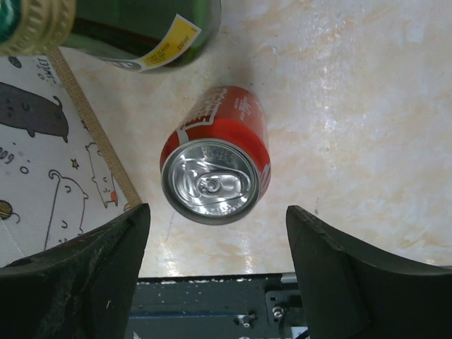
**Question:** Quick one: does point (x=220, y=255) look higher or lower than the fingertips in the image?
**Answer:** Point (x=220, y=255) is lower in the image.

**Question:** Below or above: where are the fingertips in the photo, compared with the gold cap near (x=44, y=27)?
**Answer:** The fingertips appear below the gold cap near (x=44, y=27) in the photo.

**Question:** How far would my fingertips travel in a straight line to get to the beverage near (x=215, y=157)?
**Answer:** The beverage near (x=215, y=157) is located 2.9 centimetres from the end effector's fingertips.

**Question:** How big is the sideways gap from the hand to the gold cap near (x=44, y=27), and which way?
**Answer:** The lateral move that lines the hand up with the gold cap near (x=44, y=27) is 3.7 centimetres to the left.

